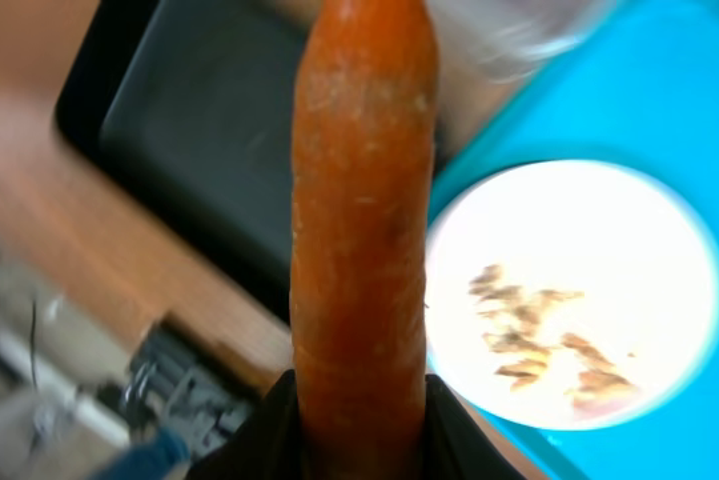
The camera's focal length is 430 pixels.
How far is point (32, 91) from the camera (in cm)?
37.4
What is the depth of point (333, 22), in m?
0.062
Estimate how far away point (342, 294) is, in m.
0.069
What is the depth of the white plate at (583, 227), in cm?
30.5
